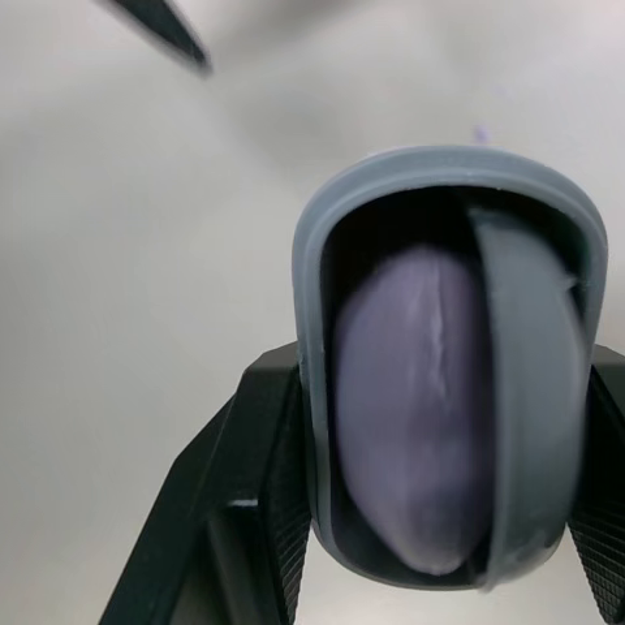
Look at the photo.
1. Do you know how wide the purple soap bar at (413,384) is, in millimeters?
I'd put it at 19 millimeters.
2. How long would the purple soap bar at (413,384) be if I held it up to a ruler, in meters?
It's about 0.040 meters long.
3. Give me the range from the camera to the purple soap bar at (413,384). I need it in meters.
The depth is 0.059 meters.
